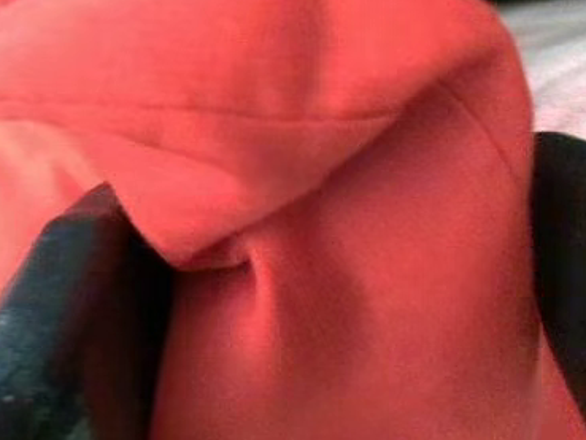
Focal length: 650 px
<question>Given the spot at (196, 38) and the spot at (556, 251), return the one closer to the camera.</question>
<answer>The spot at (196, 38).</answer>
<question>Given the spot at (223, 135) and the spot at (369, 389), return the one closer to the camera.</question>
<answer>The spot at (223, 135).</answer>
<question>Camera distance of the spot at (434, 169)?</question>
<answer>The spot at (434, 169) sits about 7.7cm away.</answer>
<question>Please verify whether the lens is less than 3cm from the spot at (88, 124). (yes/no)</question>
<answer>no</answer>
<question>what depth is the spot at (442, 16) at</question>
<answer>I'd say 7.2cm.</answer>
